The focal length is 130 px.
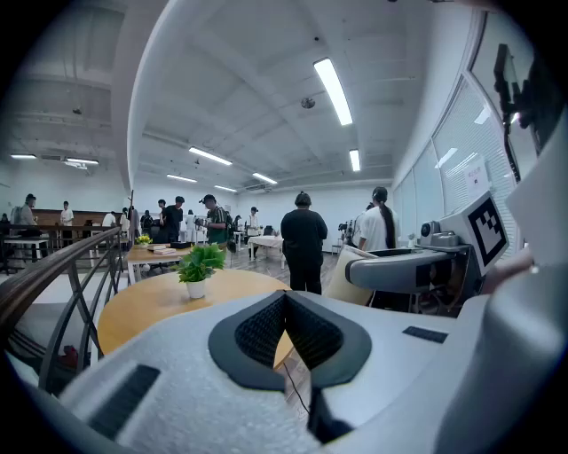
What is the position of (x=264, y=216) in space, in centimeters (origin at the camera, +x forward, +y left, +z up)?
(625.6, 94.7, 41.8)

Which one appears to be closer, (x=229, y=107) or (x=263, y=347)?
(x=263, y=347)

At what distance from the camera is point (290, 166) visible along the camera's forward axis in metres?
5.223

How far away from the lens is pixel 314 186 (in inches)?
203.63

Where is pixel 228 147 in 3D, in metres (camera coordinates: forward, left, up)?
(3.714, 1.754, 2.471)

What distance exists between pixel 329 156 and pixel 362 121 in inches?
72.82

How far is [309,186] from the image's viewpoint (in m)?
5.317

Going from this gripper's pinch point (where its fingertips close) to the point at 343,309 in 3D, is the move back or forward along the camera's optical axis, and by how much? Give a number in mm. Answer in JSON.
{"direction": "back", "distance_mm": 38}

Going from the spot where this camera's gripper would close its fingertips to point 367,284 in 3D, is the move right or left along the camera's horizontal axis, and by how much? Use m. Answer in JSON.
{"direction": "right", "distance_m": 0.067}

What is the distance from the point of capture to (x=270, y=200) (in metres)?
6.187

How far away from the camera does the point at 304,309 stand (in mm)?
77

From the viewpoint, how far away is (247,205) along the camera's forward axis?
6.469 meters

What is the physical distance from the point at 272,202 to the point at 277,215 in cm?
66.4

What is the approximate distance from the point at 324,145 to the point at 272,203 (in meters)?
3.330

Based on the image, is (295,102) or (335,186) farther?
(335,186)

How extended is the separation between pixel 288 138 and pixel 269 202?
3164 millimetres

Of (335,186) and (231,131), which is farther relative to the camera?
(335,186)

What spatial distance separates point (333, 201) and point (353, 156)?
2.342m

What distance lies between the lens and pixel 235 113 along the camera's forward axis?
94.28 inches

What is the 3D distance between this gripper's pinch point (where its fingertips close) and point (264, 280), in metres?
0.858

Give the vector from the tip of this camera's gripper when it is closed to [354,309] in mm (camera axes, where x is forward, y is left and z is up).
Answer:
(-40, -36, 1)

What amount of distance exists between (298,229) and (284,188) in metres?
4.578

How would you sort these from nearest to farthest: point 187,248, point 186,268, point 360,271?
point 360,271 < point 186,268 < point 187,248

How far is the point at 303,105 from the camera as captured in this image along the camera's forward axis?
1497 mm

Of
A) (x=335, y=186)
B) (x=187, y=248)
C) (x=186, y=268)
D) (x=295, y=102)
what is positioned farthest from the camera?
(x=335, y=186)

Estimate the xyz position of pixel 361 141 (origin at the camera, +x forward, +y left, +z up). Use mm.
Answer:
(3148, -2211, 2411)

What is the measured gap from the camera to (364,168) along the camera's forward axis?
4164 millimetres
